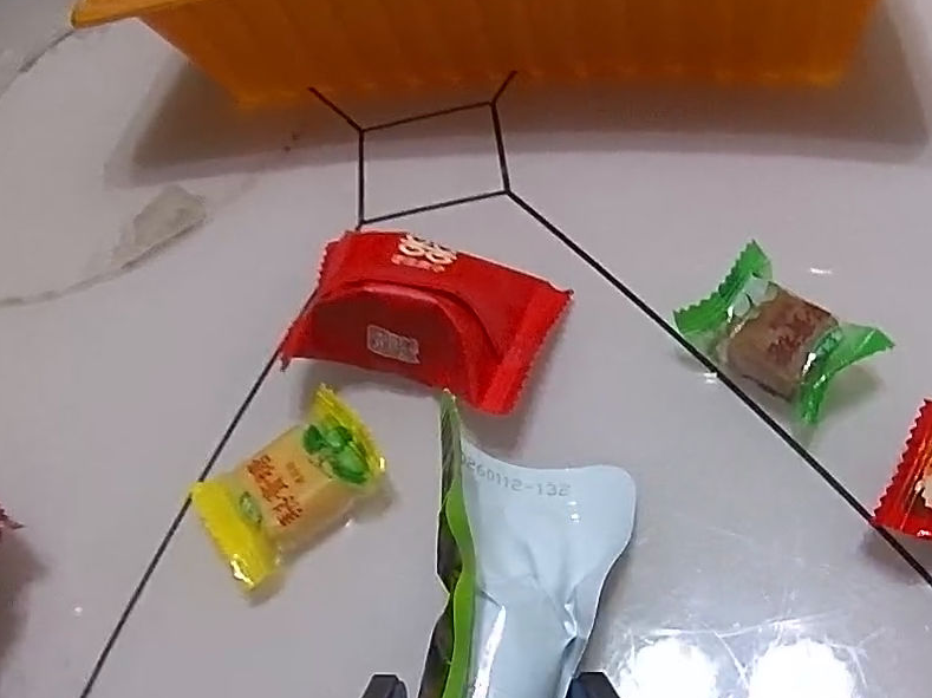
After releasing the green packet at (x=768, y=334), which way in the camera image should the wrist move to get to the small red wrapper at (x=401, y=302), left or right? Answer: left
If x-coordinates increased from the right edge toward the left edge, would the small red wrapper at (x=401, y=302) have a lower x-coordinate than the green packet at (x=768, y=334)? Answer: no
